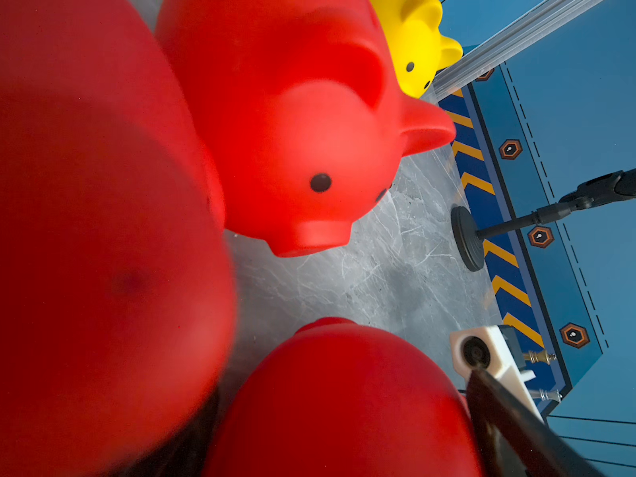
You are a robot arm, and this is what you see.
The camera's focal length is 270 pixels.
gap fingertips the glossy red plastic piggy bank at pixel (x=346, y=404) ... 2.4 cm
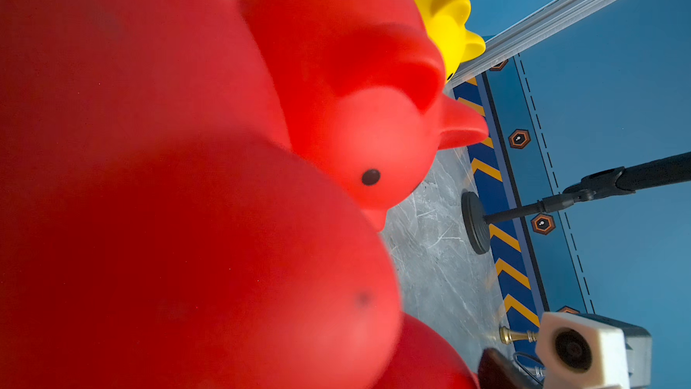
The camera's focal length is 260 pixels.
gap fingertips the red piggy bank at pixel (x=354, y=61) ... 9.5 cm
